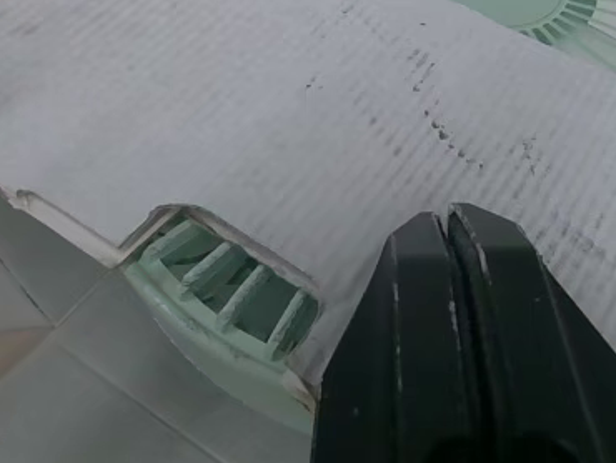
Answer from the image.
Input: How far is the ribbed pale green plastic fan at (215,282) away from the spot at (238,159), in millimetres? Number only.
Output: 21
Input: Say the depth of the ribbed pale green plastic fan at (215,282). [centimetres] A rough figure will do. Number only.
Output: 11
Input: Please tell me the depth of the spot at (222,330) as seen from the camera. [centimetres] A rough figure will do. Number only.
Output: 11
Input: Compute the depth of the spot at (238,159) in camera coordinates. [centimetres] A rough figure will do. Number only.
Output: 11
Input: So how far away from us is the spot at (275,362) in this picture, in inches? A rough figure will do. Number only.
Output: 4
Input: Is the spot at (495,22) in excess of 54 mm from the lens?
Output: Yes.
